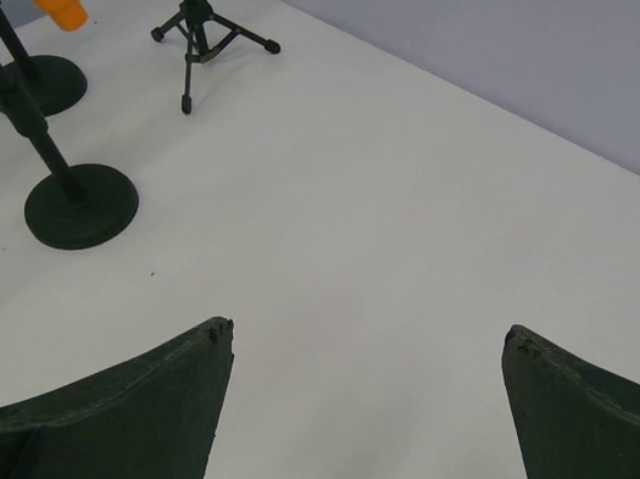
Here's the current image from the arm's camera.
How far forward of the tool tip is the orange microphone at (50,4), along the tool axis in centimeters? 30.3 cm
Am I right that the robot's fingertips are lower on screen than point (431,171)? yes
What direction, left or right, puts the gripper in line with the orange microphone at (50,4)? left
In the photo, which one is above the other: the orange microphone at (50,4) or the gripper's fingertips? the orange microphone at (50,4)
